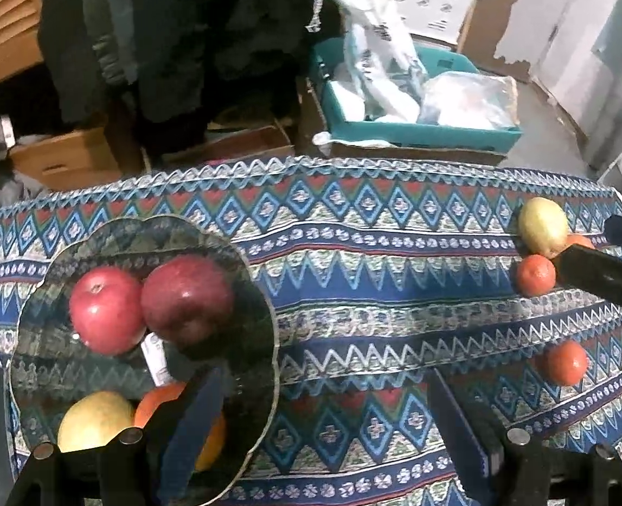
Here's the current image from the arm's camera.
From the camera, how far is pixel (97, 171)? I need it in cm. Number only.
68.2
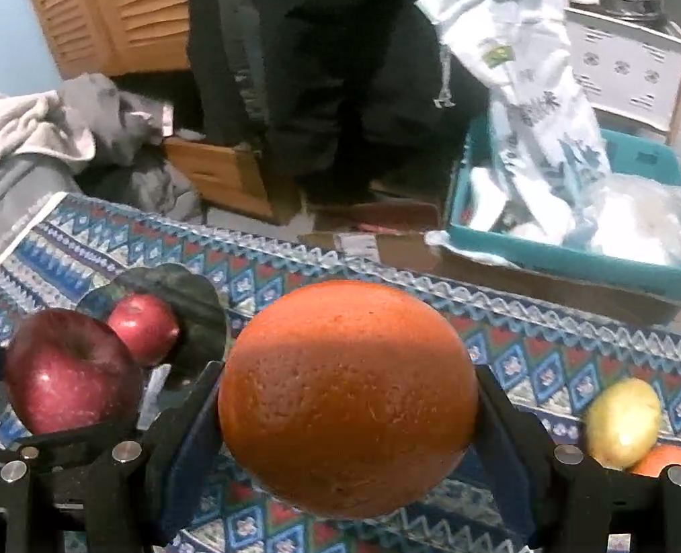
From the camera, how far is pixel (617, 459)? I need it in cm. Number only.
22.9
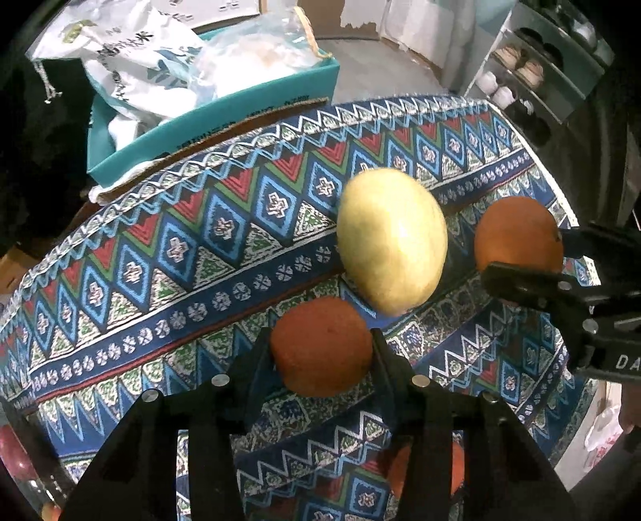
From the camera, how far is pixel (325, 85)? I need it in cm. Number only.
26.8
